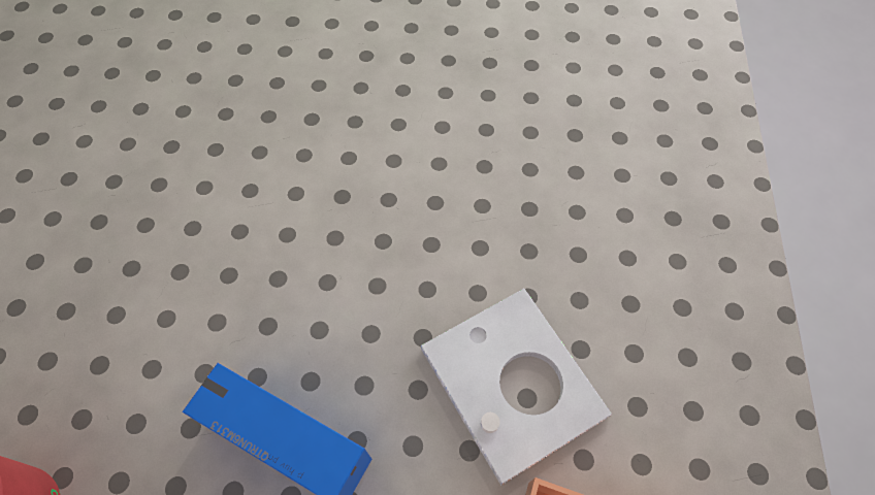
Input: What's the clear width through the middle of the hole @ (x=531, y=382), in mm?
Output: Approx. 44 mm.
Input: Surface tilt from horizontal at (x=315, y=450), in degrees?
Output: Approx. 0°.
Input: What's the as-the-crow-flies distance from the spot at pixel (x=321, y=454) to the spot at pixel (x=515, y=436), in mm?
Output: Approx. 128 mm.
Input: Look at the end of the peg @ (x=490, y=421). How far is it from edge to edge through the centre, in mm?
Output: Approx. 12 mm.
